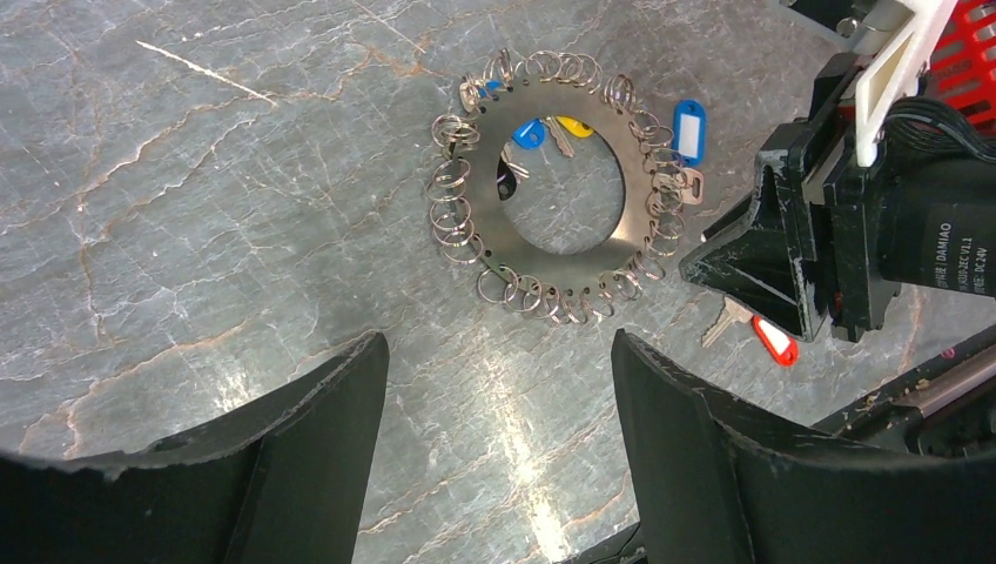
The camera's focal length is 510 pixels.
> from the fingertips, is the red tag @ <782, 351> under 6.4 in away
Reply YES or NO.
NO
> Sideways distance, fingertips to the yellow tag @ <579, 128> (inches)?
Right 1.9 in
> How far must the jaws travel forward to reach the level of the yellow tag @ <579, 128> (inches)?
7.8 in
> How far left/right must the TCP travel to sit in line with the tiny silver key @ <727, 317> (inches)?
Right 6.0 in
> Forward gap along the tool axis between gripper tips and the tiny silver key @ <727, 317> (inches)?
4.6 in
